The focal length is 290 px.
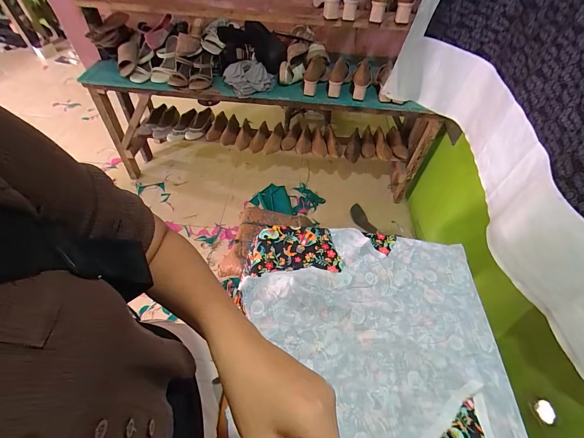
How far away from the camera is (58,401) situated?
0.169 metres

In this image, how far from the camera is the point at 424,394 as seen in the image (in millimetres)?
488

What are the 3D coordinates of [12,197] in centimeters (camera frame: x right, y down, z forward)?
(-17.0, -1.3, 17.8)

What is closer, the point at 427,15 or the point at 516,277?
the point at 516,277

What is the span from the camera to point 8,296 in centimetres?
16.3

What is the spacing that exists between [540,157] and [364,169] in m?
1.069

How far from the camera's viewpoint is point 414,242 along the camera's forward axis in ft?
2.220

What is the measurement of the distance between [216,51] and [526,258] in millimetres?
1318

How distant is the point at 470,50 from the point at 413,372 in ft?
3.518

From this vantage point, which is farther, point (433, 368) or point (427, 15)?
point (427, 15)

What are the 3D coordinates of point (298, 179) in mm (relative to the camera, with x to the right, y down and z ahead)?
(40, -237, 1733)

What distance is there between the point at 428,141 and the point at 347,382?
1142 mm

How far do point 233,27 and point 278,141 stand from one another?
54.6 centimetres

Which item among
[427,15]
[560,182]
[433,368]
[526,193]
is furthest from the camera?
[427,15]

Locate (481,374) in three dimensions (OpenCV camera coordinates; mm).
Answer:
(334, 274, 515)

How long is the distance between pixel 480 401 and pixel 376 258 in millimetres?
298

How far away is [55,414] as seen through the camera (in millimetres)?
166

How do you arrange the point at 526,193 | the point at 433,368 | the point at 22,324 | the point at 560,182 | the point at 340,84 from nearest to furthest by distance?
the point at 22,324
the point at 433,368
the point at 560,182
the point at 526,193
the point at 340,84

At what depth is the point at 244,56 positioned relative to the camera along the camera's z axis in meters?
1.256

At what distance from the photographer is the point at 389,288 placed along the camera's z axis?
1.980 ft

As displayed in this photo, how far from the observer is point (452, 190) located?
1.263m

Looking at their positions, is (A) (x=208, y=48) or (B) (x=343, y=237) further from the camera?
(A) (x=208, y=48)

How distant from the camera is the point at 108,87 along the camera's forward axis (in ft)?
4.071
